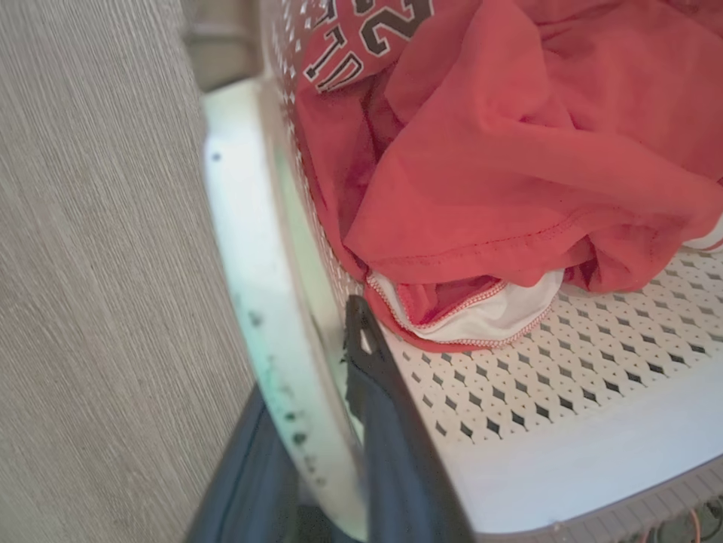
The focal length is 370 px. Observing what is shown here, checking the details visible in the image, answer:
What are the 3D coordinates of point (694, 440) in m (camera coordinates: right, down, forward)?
(0.122, 0.062, 0.137)

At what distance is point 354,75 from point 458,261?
0.280ft

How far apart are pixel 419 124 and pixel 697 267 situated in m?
0.188

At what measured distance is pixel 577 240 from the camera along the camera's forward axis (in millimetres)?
158

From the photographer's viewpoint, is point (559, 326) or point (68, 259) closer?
point (559, 326)

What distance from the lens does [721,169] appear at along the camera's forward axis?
0.581ft

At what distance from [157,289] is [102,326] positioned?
5.8cm

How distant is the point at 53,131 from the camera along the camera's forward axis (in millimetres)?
257

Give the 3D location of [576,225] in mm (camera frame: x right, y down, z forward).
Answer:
(88, -19, 155)

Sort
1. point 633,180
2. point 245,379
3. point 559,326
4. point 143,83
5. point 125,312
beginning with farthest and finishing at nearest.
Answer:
1. point 245,379
2. point 125,312
3. point 143,83
4. point 559,326
5. point 633,180

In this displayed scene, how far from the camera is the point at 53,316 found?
29.1 cm

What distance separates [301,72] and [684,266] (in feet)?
0.738

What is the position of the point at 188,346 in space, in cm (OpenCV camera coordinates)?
(-15.5, 6.7, 32.3)

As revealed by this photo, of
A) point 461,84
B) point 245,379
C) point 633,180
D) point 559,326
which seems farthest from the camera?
point 245,379

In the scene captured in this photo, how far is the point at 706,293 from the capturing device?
190mm

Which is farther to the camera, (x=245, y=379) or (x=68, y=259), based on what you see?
(x=245, y=379)

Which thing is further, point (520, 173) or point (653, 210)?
point (653, 210)

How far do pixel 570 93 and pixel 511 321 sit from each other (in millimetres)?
102

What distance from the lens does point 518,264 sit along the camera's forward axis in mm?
158

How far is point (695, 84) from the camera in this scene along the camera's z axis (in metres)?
0.149

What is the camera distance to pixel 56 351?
0.981 feet

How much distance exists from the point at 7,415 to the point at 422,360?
37.7cm

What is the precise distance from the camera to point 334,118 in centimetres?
15.1
